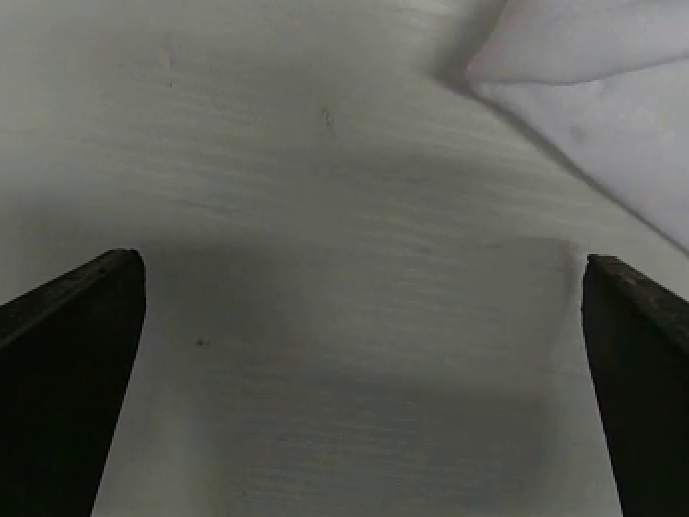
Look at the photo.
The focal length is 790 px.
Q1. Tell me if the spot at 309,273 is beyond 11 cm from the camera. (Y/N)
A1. Y

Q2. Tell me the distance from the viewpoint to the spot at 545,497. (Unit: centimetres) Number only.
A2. 17.8

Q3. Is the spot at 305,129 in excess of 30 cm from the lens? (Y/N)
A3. N

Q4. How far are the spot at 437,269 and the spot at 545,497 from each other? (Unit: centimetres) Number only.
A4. 6.0

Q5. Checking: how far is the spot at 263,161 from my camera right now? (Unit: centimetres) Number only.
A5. 15.2

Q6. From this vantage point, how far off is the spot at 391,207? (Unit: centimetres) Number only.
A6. 15.5

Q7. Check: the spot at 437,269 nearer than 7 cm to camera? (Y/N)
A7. N

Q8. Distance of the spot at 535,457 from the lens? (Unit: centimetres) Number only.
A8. 17.4

